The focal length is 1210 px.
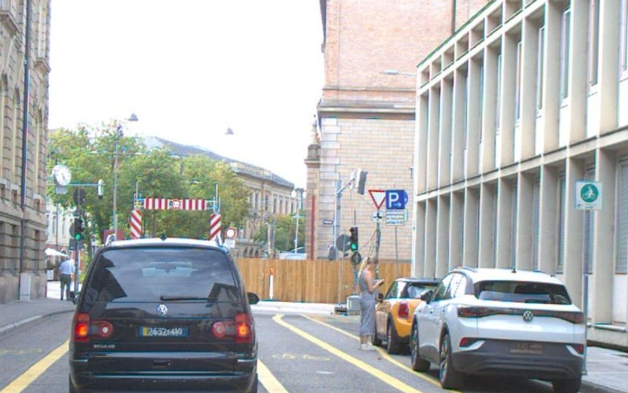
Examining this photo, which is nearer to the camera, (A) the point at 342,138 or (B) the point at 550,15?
(B) the point at 550,15

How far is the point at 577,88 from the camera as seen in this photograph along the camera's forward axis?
27.7 metres

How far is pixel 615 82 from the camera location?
25.7m

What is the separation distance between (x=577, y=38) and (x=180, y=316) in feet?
62.7

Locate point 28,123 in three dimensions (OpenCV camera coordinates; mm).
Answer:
(-10971, -2674, 46008)

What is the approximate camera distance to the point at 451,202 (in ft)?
128

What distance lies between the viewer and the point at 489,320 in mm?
16205

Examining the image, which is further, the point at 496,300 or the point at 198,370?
the point at 496,300

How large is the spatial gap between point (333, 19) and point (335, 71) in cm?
259

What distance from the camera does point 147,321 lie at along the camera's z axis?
10.4m

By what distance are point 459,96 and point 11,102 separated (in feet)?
51.4

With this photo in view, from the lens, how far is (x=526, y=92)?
31.6 meters

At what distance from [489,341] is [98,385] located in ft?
23.6

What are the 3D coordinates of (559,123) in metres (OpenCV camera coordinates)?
(5.77, -1.63, 29.58)

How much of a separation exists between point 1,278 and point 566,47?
2019 centimetres

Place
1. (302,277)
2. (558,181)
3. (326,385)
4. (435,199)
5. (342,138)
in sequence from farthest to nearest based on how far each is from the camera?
1. (342,138)
2. (302,277)
3. (435,199)
4. (558,181)
5. (326,385)

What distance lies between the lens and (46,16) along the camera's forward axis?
51508 millimetres

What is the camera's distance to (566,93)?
29403 millimetres

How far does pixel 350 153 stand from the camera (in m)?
64.7

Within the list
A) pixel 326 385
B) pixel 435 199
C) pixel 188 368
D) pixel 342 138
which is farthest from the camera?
pixel 342 138

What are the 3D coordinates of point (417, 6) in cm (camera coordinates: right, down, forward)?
(541, -953, 6542)

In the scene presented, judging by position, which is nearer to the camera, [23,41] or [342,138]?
[23,41]

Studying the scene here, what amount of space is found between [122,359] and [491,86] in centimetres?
2637
